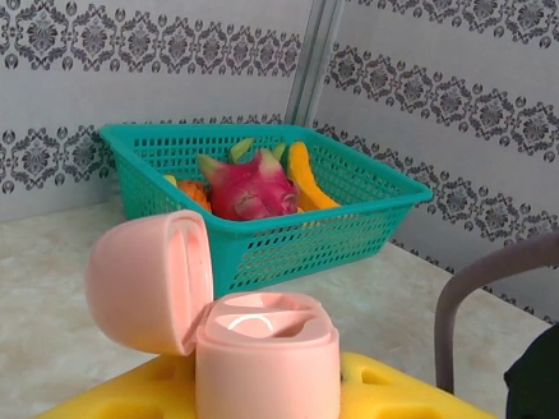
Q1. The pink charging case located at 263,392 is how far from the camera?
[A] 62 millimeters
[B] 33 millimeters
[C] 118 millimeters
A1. [A]

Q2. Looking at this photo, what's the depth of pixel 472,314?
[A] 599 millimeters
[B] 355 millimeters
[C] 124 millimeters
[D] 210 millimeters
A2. [A]

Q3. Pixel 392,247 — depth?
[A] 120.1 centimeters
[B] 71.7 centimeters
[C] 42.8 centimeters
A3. [B]

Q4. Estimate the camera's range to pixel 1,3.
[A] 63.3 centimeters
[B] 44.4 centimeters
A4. [B]

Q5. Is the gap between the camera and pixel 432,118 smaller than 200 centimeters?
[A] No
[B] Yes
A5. [B]

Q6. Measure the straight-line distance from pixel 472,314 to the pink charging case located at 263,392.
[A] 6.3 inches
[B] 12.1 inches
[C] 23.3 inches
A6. [C]

